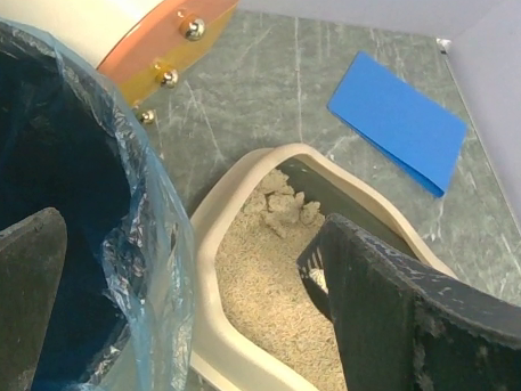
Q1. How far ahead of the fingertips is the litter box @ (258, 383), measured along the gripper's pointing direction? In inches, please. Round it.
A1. 2

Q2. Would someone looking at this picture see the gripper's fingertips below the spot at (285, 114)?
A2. yes

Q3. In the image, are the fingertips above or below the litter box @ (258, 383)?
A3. above

